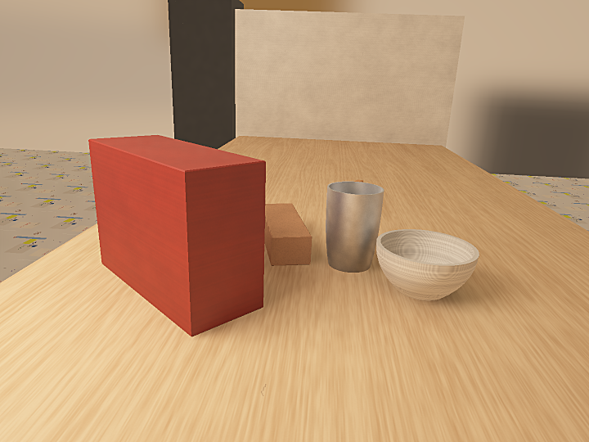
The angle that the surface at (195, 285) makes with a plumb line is 0 deg.
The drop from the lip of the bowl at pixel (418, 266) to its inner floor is 3 centimetres.
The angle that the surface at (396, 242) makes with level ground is 78 deg.
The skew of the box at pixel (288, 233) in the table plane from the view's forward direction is 10 deg.
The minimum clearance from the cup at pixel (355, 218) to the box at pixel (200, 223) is 9 centimetres.
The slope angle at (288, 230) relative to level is 0 deg.
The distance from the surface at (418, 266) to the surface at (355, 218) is 7 centimetres.
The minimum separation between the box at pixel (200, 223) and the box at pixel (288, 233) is 6 centimetres.
